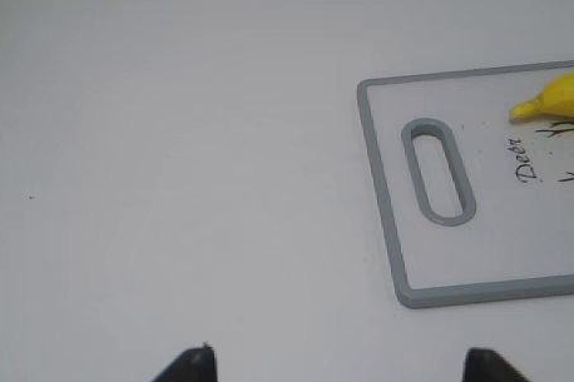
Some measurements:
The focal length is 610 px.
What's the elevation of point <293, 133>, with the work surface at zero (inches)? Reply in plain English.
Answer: Its height is 0.0 inches.
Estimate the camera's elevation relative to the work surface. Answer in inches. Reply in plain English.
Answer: The camera is at 13.1 inches.
